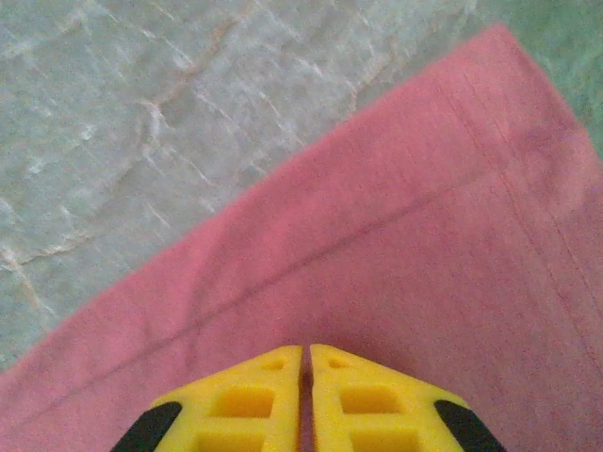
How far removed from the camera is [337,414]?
60 millimetres

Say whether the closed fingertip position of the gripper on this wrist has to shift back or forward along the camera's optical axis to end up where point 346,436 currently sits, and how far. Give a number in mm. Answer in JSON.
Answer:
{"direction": "back", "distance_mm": 39}

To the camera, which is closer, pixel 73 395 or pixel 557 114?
pixel 557 114

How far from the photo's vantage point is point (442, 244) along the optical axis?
96 millimetres

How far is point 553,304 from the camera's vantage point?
0.296ft

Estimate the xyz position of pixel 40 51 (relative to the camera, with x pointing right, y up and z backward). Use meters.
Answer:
(-0.091, 0.059, -0.125)

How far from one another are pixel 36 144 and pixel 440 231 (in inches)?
5.17

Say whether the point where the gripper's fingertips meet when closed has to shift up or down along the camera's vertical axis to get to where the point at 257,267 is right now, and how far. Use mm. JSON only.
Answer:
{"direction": "up", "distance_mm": 22}

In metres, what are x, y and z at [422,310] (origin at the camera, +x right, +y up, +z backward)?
(0.031, -0.023, -0.096)

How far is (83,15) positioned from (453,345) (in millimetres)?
154

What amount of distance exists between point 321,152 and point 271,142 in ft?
0.049

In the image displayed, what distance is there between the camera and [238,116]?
109 mm

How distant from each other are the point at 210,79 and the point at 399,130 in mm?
59

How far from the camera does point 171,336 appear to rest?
0.355ft

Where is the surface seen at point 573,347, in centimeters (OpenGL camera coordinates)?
(6.5, -3.0, -8.9)

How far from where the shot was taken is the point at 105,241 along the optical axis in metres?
0.115

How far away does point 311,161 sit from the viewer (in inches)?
4.10

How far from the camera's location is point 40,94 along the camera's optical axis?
0.123 meters

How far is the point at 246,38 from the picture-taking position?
11.1cm

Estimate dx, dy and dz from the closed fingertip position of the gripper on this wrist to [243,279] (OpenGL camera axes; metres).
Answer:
(-0.018, 0.019, -0.012)

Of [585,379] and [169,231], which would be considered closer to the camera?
[585,379]

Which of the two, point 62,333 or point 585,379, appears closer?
point 585,379

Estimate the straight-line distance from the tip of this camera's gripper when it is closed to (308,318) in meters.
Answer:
0.012

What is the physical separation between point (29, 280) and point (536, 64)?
0.536 feet

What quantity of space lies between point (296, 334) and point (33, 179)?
0.331ft
